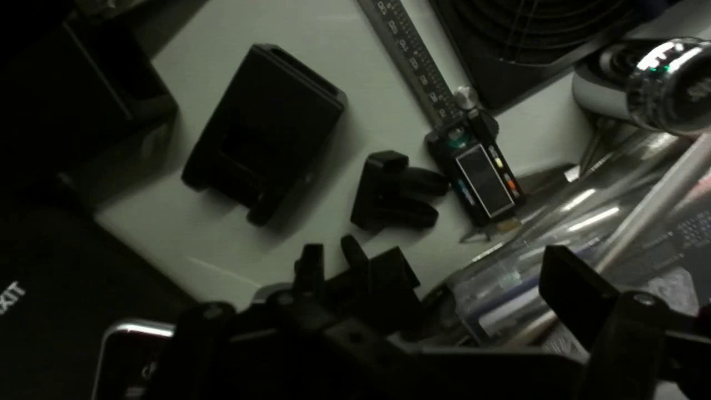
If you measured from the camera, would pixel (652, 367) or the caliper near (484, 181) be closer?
pixel (652, 367)
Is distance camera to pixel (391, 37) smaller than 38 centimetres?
Yes
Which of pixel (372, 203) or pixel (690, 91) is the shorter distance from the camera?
pixel (690, 91)
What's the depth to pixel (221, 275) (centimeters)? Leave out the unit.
25.9
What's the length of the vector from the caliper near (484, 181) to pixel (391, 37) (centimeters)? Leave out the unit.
8.9
